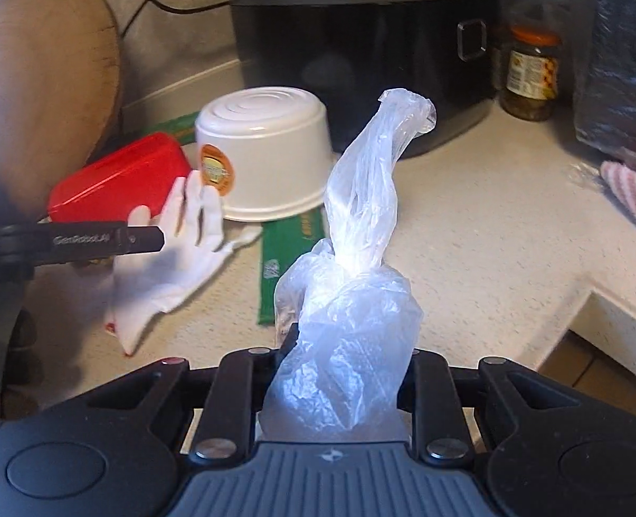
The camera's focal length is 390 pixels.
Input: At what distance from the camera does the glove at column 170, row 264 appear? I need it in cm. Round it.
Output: 33 cm.
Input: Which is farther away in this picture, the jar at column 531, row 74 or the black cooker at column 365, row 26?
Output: The jar.
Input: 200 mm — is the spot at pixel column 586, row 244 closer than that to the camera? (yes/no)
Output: No.
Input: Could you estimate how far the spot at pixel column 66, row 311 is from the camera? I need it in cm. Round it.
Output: 33 cm.
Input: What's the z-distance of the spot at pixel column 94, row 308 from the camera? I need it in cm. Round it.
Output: 33 cm.
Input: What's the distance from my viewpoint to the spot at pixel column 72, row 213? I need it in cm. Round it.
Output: 33 cm.
